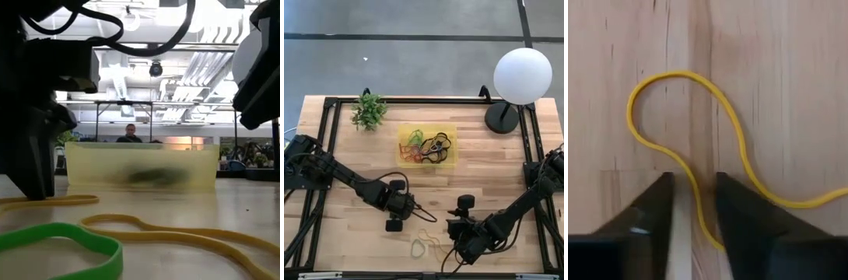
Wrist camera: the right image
Q1. Please compute the straight-line distance between pixel (686, 184) and pixel (829, 180). (in centimetres)
A1. 6 centimeters.

Q2. Please compute the straight-line distance between pixel (592, 183) and pixel (769, 91). (in centimetres)
A2. 8 centimeters.

Q3. Please compute the straight-line distance between pixel (818, 140) and pixel (700, 149). (in centimetres)
A3. 5 centimeters.

Q4. Please tell me the depth of pixel (686, 184) as seen from the camera. (in centimetres)
A4. 10 centimeters.

Q5. What's the range from the camera to pixel (690, 117)? (in centimetres)
A5. 10 centimeters.

Q6. What's the depth to pixel (700, 149)? (in centimetres)
A6. 10 centimeters.

